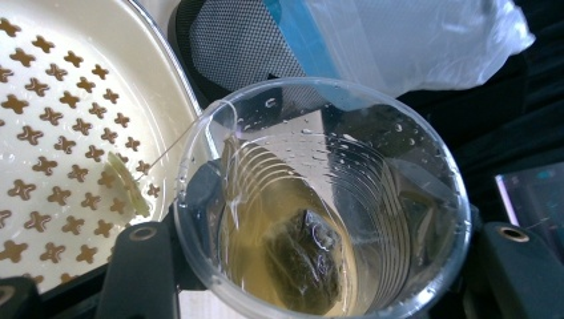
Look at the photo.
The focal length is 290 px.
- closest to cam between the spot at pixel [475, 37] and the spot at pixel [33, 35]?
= spot at pixel [33, 35]
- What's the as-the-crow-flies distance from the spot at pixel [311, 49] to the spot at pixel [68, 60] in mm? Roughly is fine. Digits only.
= 153
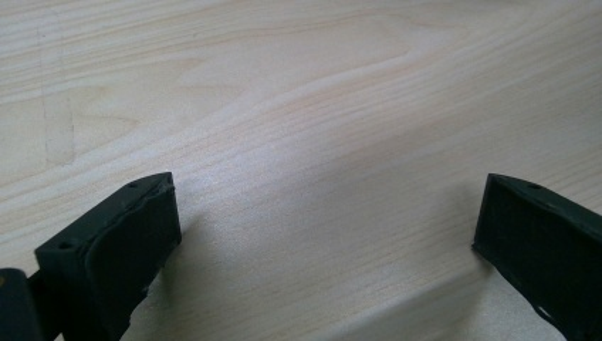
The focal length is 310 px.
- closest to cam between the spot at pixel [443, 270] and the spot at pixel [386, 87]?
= spot at pixel [443, 270]
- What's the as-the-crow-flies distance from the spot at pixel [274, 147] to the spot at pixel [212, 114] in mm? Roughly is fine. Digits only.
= 29
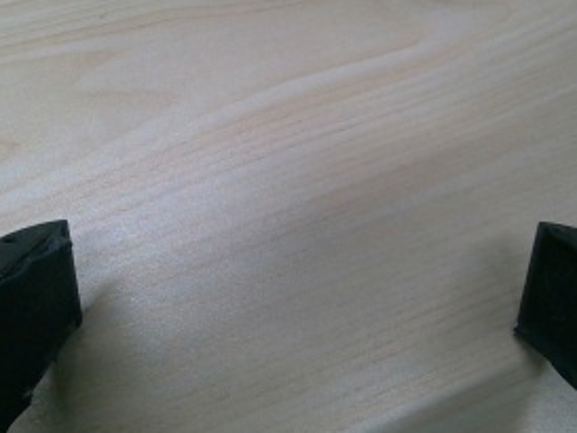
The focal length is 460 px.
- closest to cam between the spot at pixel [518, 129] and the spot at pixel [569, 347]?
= spot at pixel [569, 347]
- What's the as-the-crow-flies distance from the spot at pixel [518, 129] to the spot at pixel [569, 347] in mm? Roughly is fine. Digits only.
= 67
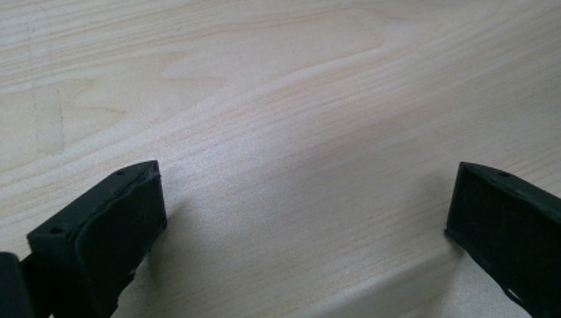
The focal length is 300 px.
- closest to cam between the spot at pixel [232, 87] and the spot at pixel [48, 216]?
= spot at pixel [48, 216]
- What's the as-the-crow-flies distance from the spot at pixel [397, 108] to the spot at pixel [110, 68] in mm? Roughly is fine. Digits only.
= 126
